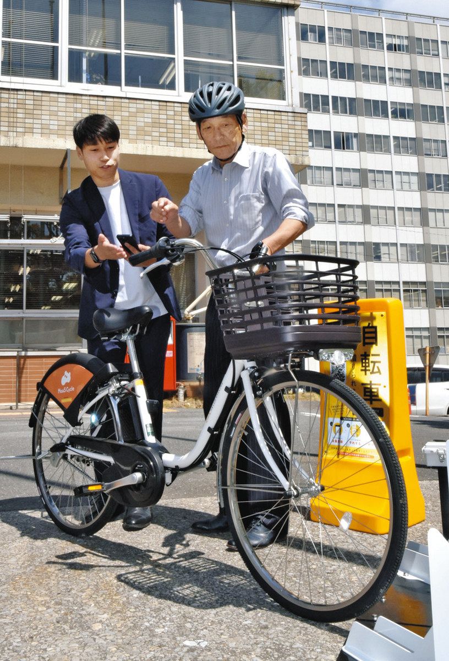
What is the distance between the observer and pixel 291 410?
2617 millimetres

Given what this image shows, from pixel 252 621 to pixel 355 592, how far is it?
40cm

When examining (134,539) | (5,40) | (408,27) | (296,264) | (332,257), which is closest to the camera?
(332,257)

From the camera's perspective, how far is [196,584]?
8.14 ft

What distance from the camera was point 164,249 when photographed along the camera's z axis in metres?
2.55

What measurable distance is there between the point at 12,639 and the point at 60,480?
1342 mm

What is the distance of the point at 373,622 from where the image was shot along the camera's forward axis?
71.9 inches

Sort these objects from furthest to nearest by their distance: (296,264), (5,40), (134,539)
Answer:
(5,40) → (134,539) → (296,264)

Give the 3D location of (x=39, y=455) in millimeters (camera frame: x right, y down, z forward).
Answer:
(-975, 661, 3436)

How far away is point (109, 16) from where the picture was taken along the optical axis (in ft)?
48.5

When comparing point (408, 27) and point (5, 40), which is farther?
point (408, 27)

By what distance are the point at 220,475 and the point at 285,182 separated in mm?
1345

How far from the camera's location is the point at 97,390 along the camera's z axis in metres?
3.17

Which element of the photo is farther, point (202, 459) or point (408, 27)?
point (408, 27)

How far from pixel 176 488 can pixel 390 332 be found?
1.99m

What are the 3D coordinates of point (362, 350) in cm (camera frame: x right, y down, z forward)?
(75, 11, 352)

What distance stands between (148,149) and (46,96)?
2.37 meters

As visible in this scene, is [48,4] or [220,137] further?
[48,4]

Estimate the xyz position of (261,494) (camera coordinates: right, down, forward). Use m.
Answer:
(0.16, 0.70, 2.79)

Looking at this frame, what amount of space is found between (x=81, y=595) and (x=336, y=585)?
94 centimetres

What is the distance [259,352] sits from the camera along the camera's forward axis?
7.13 feet

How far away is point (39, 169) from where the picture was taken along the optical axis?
49.3 feet

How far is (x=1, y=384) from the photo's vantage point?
13.8 m
